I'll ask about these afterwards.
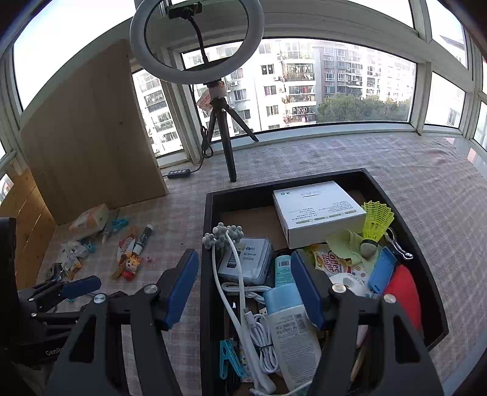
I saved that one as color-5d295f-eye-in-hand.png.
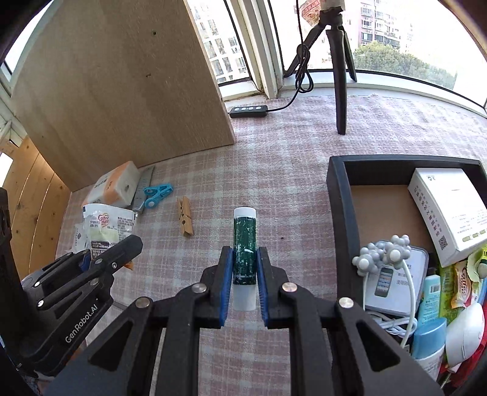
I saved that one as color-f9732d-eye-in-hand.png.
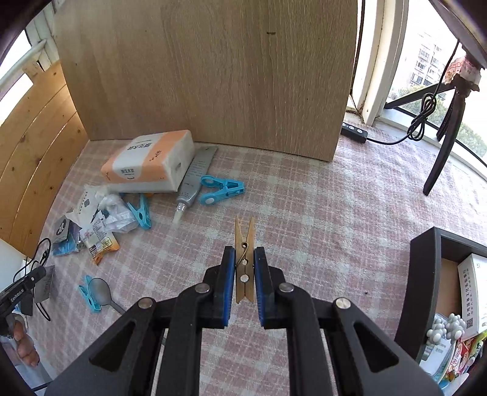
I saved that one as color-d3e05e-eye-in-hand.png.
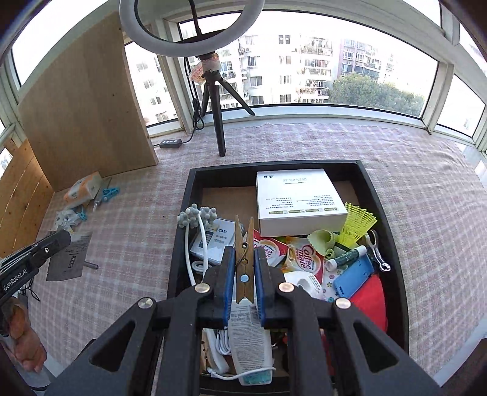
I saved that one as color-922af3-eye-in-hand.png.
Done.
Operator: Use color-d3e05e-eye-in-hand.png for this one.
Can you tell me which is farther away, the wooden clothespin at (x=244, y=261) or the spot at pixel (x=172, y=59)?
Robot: spot at pixel (x=172, y=59)
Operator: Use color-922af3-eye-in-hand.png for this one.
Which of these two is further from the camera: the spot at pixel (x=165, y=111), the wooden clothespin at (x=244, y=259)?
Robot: spot at pixel (x=165, y=111)
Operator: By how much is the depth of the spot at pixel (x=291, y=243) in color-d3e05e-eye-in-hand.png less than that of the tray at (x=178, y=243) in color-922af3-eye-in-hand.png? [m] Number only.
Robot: 0.064
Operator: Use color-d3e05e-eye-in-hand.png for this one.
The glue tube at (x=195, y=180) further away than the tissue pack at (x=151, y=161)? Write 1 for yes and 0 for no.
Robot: 1
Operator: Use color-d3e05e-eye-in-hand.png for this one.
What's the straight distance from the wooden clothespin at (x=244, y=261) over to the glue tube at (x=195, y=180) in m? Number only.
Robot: 0.141
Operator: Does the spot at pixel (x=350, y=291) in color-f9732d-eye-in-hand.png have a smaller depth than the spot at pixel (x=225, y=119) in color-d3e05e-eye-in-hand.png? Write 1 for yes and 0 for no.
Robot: 1
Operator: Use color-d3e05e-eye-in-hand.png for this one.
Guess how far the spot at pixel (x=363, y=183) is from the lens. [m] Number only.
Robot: 0.202
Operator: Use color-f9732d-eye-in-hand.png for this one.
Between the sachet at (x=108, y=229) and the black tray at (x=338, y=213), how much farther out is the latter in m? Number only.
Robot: 0.038
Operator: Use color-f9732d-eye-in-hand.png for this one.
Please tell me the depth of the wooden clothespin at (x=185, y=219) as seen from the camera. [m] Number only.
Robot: 0.234
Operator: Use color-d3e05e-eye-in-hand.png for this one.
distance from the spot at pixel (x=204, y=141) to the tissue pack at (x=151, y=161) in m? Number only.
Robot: 0.104
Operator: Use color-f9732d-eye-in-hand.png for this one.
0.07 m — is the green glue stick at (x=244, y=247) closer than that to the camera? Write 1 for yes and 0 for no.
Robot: 0
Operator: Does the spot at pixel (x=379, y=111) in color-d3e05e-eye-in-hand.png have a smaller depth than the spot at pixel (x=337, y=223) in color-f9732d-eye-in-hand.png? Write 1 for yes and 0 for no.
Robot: 0
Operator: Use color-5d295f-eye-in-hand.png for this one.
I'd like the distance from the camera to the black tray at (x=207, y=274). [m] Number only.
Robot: 0.228
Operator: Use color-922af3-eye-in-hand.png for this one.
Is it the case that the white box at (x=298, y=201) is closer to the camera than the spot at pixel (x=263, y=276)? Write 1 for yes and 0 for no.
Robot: 0
